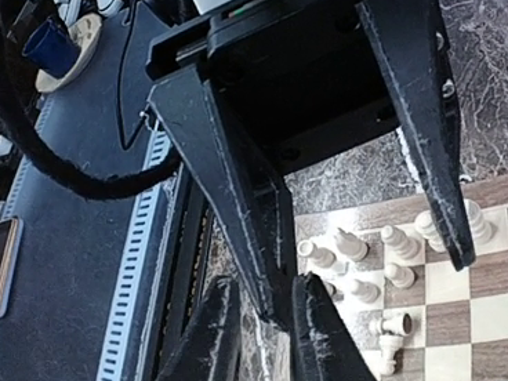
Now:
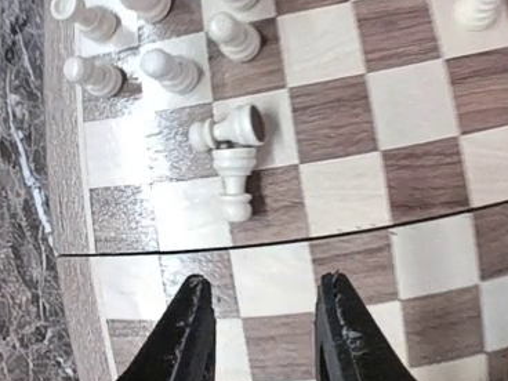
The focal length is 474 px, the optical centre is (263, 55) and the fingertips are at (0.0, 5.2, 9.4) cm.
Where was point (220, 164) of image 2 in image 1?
[382, 343]
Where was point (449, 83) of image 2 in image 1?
out of view
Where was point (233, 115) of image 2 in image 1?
[395, 317]
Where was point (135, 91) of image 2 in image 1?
[340, 299]
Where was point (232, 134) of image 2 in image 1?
[392, 328]
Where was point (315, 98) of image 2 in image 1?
[439, 311]
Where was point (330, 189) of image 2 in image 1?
[440, 363]
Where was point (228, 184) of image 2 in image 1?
[384, 354]
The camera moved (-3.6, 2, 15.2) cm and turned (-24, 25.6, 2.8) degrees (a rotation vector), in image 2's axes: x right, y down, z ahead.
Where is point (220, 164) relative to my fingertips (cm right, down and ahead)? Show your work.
Same point in image 1: (382, 343)
Lens distortion: too large to triangulate
Depth by eye ≈ 17.0 cm
Right of the camera = (x - centre x) * depth / focal length = (220 - 263) * 17.0 / 474 = -1.5 cm
Down from the camera = (y - centre y) * depth / focal length = (164 - 55) * 17.0 / 474 = 3.9 cm
From the fingertips = (right, down, depth) - fingertips = (-1.5, 3.9, 17.0) - (0.0, 5.2, 9.4) = (-1.5, -1.3, 7.6) cm
Would closing now pinch that exact spot? no
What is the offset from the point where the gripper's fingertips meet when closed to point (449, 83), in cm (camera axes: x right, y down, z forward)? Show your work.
Same point in image 1: out of view, so can't triangulate
Depth by eye ≈ 16.9 cm
Right of the camera ≈ 7.0 cm
Down from the camera ≈ 1.1 cm
From the fingertips = (right, down, depth) - fingertips = (7.0, 1.1, 16.9) - (0.0, 5.2, 9.4) = (7.0, -4.1, 7.5) cm
Would closing now pinch that exact spot? no
